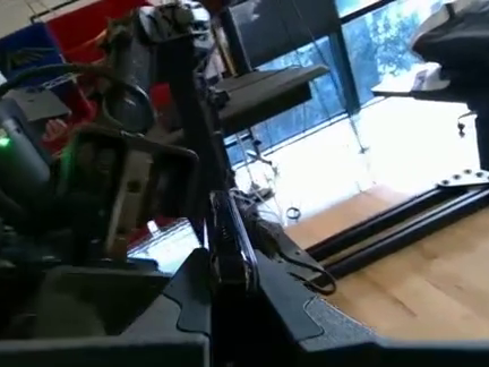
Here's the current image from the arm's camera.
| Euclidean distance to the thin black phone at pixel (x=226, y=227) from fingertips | 24 millimetres |
